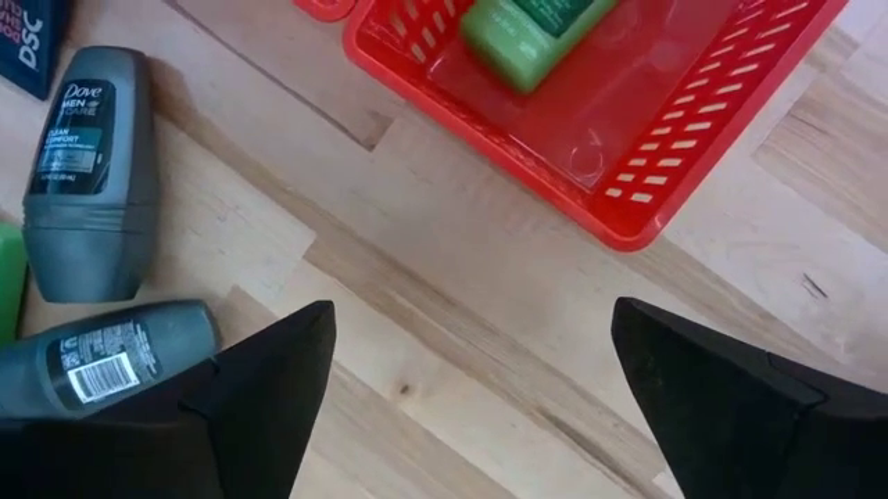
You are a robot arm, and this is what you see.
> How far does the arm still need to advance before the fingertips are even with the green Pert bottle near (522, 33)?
0.079m.
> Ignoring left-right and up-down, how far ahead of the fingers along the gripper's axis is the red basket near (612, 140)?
0.093m.
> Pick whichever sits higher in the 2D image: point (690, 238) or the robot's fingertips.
Point (690, 238).
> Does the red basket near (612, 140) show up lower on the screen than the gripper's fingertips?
No.
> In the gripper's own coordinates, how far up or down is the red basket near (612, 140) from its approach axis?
Up: 0.032m.
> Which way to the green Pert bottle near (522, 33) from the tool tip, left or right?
Right.
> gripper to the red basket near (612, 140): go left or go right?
Right.
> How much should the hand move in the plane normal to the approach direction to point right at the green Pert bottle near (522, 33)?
Right: 0.018m, up: 0.071m.
